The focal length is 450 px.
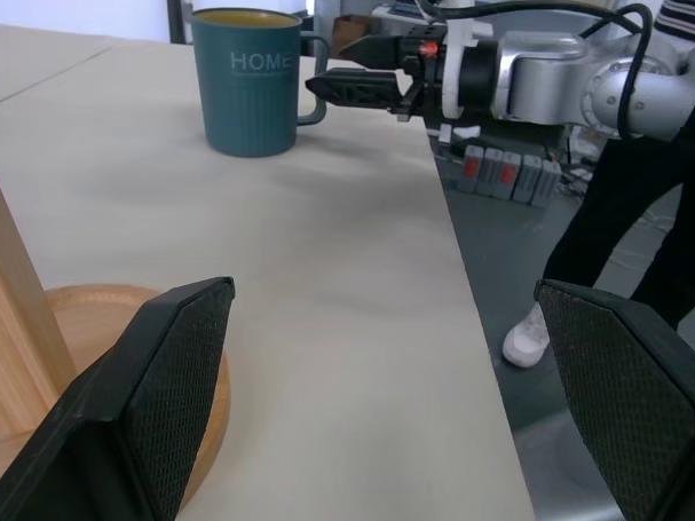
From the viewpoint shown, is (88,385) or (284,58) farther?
(284,58)

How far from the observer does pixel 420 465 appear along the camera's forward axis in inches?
6.80

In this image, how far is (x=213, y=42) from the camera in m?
0.318

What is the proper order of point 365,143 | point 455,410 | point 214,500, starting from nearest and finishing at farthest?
point 214,500 < point 455,410 < point 365,143

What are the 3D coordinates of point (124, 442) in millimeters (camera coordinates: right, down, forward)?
(-29, 24, 58)

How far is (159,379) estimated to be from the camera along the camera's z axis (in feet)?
0.218

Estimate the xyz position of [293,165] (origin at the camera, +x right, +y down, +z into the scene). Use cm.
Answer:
(-4.3, -7.7, 36.5)

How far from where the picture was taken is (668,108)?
0.926 ft

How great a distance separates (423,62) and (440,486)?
28.5cm

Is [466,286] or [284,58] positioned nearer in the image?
[466,286]

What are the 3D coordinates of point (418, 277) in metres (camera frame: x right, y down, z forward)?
(0.042, 0.010, 0.269)

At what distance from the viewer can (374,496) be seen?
16.1 cm

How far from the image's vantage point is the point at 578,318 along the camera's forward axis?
8.7 cm

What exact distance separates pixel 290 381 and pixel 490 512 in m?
0.092

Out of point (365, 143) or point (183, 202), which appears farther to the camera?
point (365, 143)

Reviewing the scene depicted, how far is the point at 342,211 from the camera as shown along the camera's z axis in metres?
0.317

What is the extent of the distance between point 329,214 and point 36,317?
201mm

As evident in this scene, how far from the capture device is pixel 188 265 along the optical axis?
0.830 ft

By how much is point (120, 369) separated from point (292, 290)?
0.182 metres

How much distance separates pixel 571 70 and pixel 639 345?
28.3cm

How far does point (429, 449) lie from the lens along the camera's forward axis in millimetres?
179

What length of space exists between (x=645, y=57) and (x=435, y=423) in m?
0.267

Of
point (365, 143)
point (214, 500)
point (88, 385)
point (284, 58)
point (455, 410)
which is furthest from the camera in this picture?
point (365, 143)
